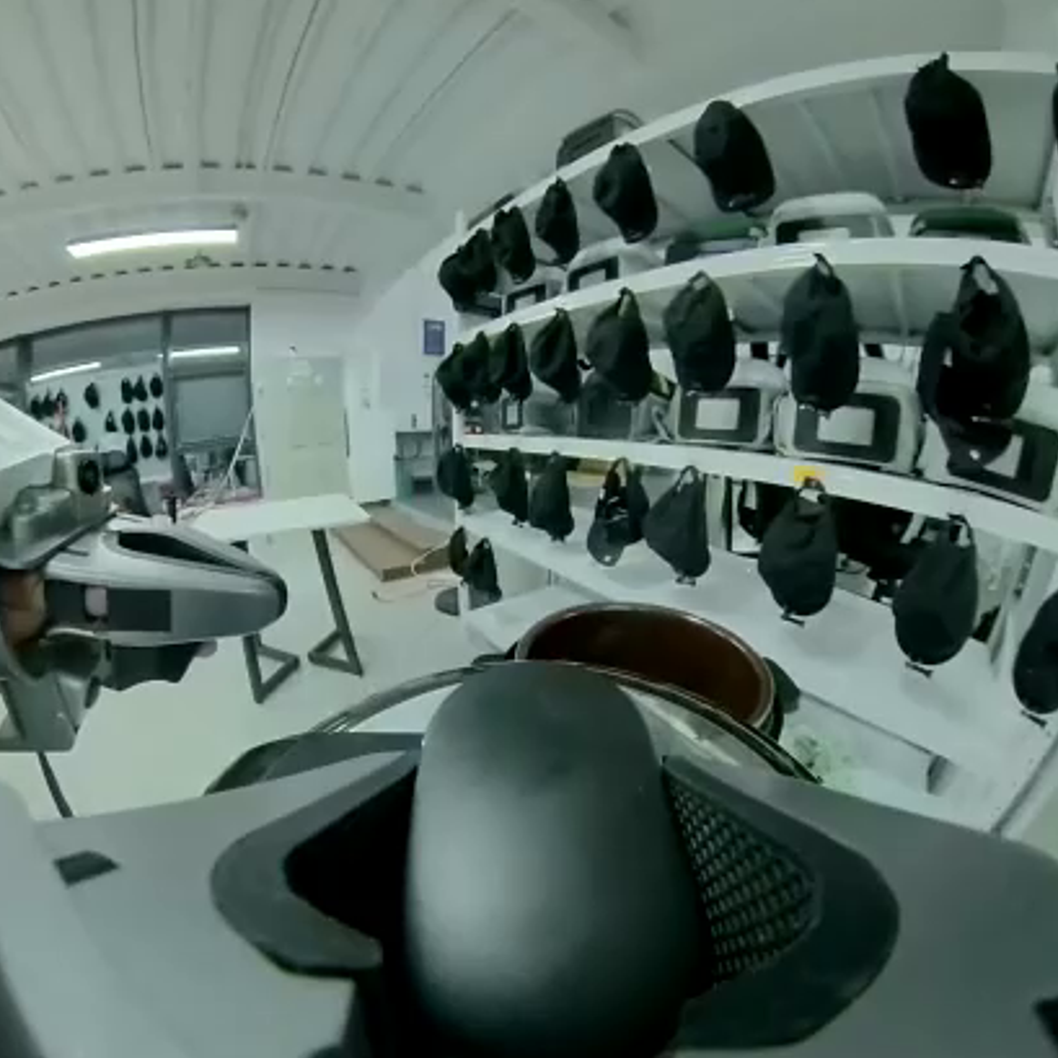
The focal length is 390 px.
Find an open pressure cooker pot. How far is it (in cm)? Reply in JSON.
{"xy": [650, 647], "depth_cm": 42.0}
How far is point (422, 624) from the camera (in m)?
2.164
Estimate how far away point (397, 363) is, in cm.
402.0
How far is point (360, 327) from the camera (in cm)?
379.2
